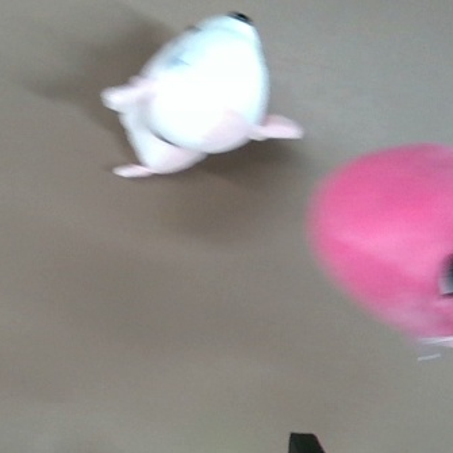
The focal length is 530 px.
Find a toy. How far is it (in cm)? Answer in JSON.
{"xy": [194, 104], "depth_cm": 40.7}
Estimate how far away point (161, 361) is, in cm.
66.5
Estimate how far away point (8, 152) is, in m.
0.542
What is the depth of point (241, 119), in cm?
41.8
